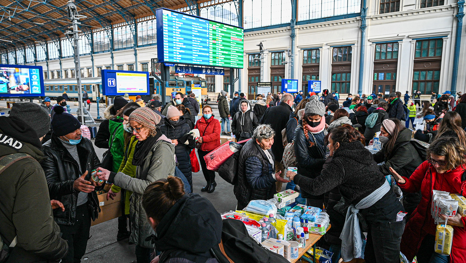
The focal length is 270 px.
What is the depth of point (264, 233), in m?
2.291
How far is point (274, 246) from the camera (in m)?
2.186
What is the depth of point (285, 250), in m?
2.217
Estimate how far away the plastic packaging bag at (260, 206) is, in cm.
266.4
